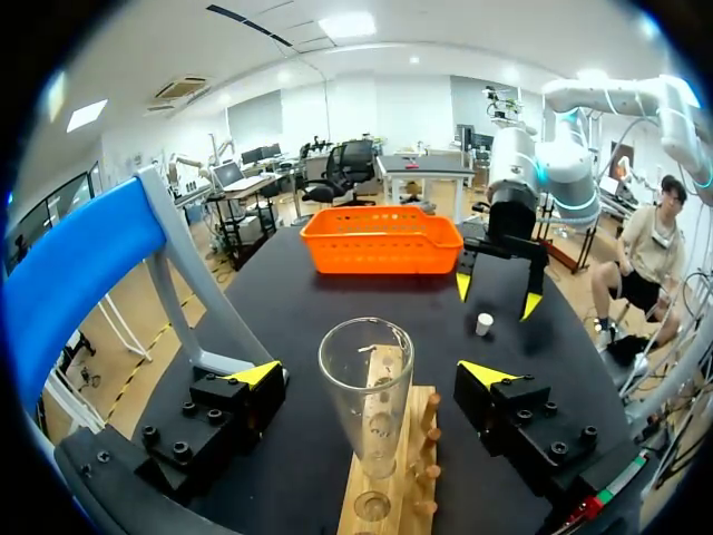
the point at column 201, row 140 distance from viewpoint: 3.73 metres
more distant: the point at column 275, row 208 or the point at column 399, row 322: The point at column 275, row 208
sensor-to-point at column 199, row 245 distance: 2.69 metres
